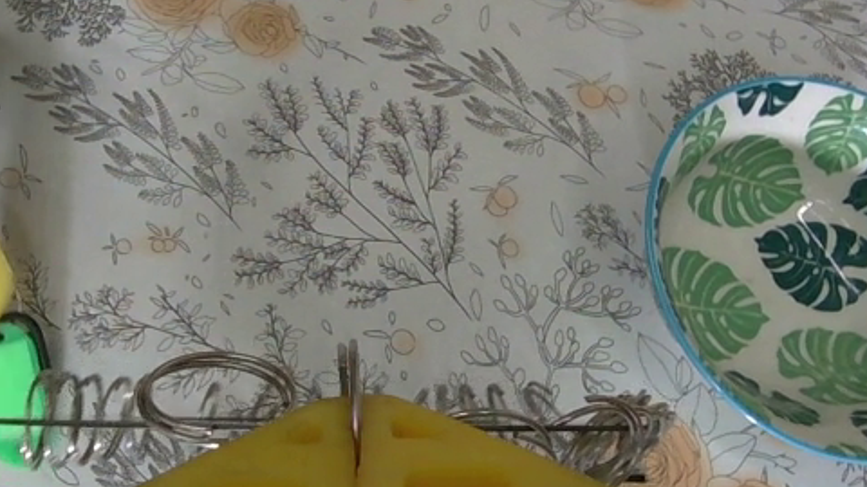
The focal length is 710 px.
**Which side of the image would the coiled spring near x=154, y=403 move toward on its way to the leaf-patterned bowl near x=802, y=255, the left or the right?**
right

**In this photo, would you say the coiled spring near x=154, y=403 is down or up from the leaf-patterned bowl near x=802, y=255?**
down

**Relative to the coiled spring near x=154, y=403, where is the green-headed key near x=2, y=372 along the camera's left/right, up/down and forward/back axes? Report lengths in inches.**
1.8 left / 0.6 up / 0.5 back

